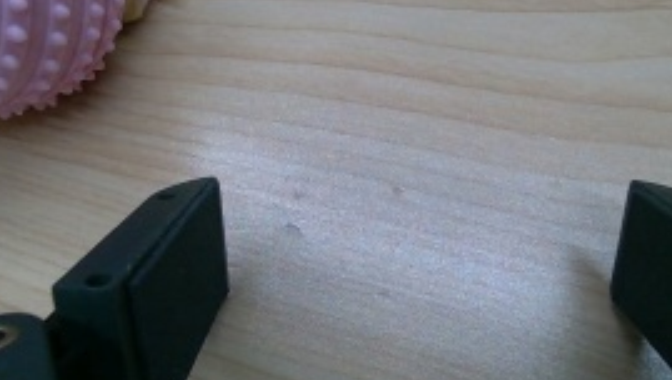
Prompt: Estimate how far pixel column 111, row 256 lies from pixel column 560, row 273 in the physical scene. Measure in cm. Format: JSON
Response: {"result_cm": 7.7}

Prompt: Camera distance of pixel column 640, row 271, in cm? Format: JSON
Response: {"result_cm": 7.9}

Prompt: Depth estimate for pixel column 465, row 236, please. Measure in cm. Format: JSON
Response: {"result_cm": 10.5}

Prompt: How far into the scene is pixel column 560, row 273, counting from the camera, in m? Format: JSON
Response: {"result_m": 0.100}

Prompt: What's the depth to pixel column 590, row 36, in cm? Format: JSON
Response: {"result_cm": 12.7}

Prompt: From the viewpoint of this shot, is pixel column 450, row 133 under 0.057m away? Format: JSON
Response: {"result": false}

